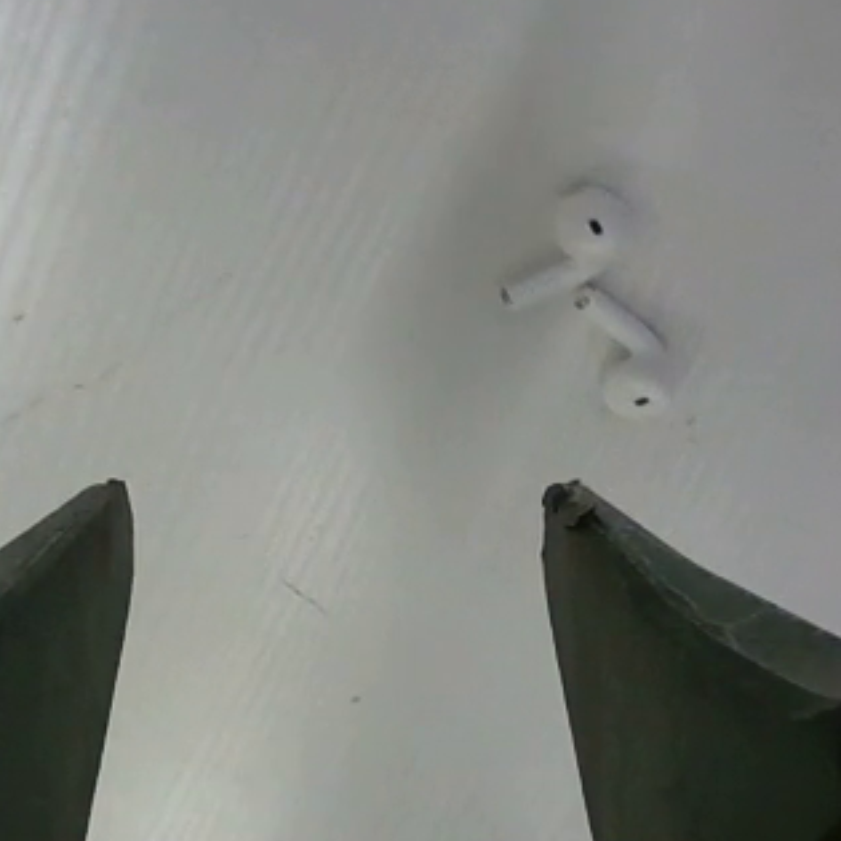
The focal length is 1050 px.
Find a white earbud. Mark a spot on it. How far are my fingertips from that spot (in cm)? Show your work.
Where the fingertips would meet: pixel (336, 506), depth ≈ 14.9 cm
White earbud: pixel (596, 222), depth ≈ 22.3 cm
Forward = object depth - fingertip depth = 22.3 - 14.9 = 7.4 cm
Right of the fingertips ≈ 5.5 cm
Down from the fingertips ≈ -5.2 cm
Distance = √(forward² + right² + down²) = √(7.4² + 5.5² + (-5.2)²) = 10.6 cm
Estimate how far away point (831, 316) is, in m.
0.23
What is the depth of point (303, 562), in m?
0.26
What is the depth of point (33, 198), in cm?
22.8
